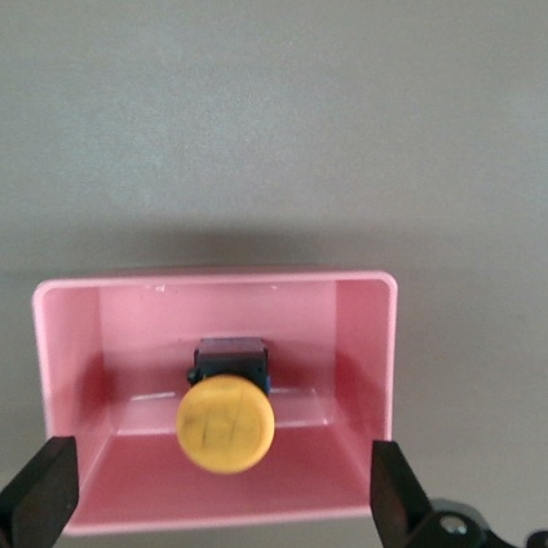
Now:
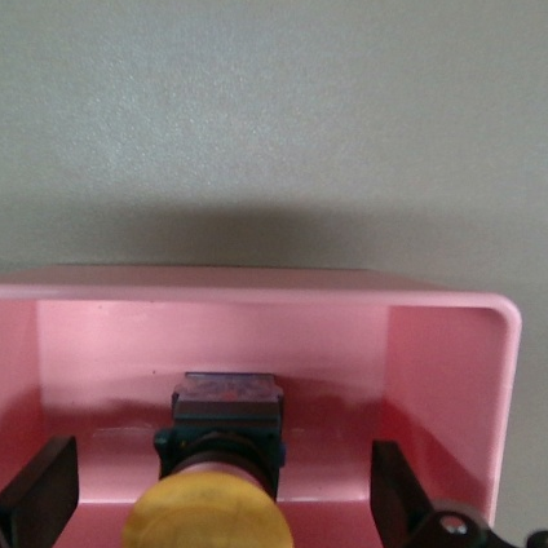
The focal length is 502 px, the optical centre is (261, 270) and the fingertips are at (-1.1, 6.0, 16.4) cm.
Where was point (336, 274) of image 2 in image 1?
[297, 267]
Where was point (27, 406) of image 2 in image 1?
[97, 366]
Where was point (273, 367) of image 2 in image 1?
[259, 333]
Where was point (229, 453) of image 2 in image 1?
[235, 374]
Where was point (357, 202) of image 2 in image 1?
[311, 218]
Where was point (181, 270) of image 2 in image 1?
[196, 268]
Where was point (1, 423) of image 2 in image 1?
[86, 374]
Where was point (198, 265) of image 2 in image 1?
[206, 265]
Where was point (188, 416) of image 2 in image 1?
[206, 360]
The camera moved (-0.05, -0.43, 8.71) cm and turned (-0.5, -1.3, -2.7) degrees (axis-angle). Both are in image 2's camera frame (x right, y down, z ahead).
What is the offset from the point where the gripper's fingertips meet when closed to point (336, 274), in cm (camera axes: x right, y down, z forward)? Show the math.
Match in image 1: (297, 267)
Lens distortion: small, but the point shifts too little to triangulate reliably
Estimated depth ≈ 16.0 cm
Right of the camera = (x - centre x) · depth / focal length = (336 - 261) · 16.0 / 502 = 2.4 cm
Down from the camera = (y - centre y) · depth / focal length = (274 - 270) · 16.0 / 502 = 0.1 cm
From the fingertips = (right, down, depth) - fingertips = (2.4, 0.1, 16.0) - (-1.1, 6.0, 16.4) = (3.5, -5.9, -0.4) cm
Between the fingers? no
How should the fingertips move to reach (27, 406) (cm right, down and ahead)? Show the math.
Match in image 1: (97, 366)
Lens distortion: small
Corrected for the turn = (97, 366) rotated by (0.5, 1.3, 2.7) degrees = (106, 353)
Shift in x = 106 - 27 = 79 px
Pixels from centre = 106 - 261 = -155 px
Depth = (focal length · move right - pixels from centre · move ahead) / shift = (502 · (-0.05) - (-155) · 8.71) / 79 = (-25.1 - (-1350.05)) / 79 = 1324.95 / 79 = 16.8 cm
Right of the camera = (x - centre x) · depth / focal length = (27 - 261) · 16.8 / 502 = -7.8 cm
Down from the camera = (y - centre y) · depth / focal length = (406 - 270) · 16.8 / 502 = 4.6 cm
From the fingertips = (right, down, depth) - fingertips = (-7.8, 4.6, 16.8) - (-1.1, 6.0, 16.4) = (-6.7, -1.4, 0.4) cm
Between the fingers? no
